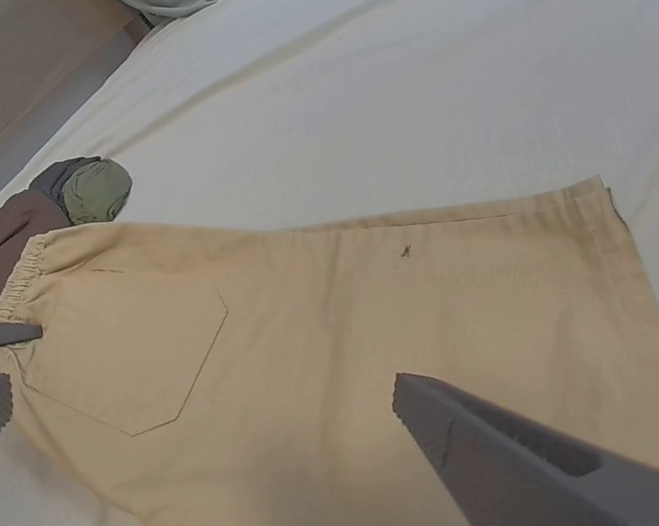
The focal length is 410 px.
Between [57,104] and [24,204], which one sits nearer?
[24,204]

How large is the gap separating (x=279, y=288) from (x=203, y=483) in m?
0.14

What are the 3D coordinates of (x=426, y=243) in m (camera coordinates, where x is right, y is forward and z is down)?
(0.064, 0.283, -0.012)

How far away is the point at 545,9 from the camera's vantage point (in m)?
0.40

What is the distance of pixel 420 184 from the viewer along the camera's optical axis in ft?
1.09

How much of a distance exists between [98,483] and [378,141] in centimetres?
34.9

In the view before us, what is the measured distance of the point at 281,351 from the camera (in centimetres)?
26.6

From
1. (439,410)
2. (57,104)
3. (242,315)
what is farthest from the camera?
(57,104)

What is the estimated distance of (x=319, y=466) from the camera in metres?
0.21

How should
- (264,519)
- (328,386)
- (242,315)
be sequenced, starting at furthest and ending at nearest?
1. (242,315)
2. (328,386)
3. (264,519)

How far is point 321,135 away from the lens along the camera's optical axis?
0.42 m

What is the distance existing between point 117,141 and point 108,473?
0.58 metres

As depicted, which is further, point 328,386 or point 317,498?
point 328,386

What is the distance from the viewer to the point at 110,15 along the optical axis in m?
1.03

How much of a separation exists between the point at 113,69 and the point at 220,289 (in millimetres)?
1121

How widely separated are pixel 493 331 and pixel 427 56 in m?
0.33

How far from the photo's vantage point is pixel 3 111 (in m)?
0.78

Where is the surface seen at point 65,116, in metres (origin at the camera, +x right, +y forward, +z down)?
(-0.717, 0.932, -0.391)

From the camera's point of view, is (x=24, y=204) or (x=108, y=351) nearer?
(x=108, y=351)

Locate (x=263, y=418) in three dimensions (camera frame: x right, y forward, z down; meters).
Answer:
(-0.034, 0.239, 0.091)

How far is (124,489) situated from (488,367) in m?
0.22

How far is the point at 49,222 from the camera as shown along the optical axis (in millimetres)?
481

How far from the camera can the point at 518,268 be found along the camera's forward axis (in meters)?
0.26
